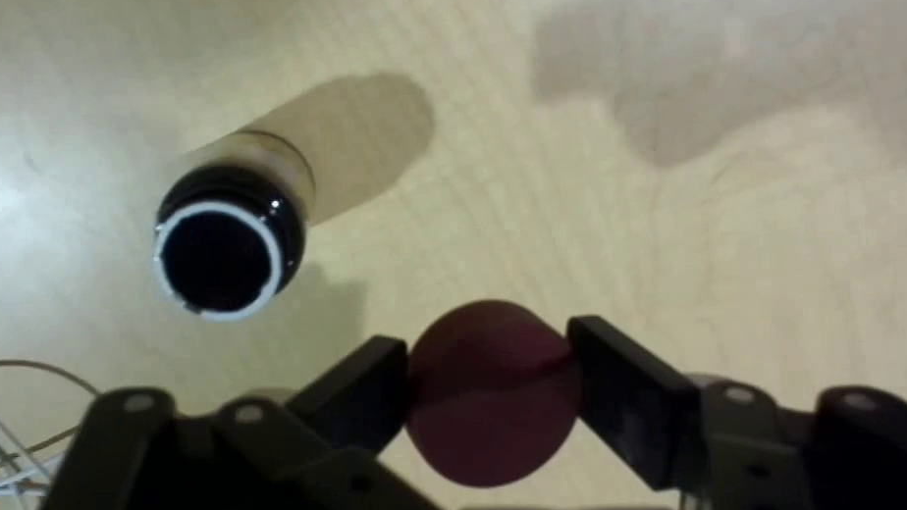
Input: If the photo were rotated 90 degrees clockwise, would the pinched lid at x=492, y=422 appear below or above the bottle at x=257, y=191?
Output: below
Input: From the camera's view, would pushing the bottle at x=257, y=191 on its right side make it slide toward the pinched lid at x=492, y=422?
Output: no
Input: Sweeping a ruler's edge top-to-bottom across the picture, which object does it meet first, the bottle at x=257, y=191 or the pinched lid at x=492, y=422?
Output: the bottle
